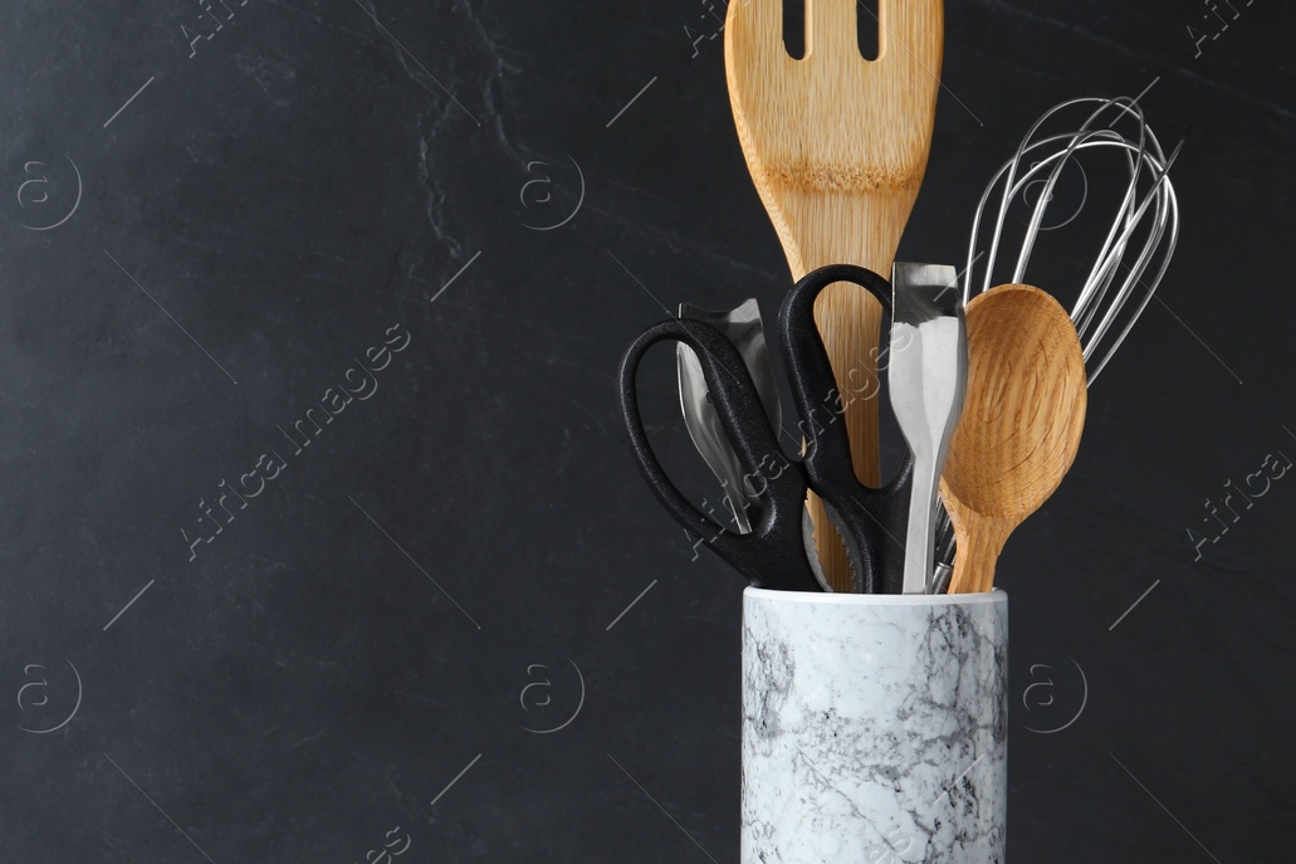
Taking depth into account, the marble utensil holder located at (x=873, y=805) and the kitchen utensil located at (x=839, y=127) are twenty-four centimetres apart.
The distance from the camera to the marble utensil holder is eighty-four centimetres.
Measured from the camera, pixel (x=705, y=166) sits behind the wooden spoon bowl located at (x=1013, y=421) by fourteen centimetres.
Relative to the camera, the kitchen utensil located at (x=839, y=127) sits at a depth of eighty-nine centimetres.
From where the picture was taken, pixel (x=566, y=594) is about one hundred one centimetres away.
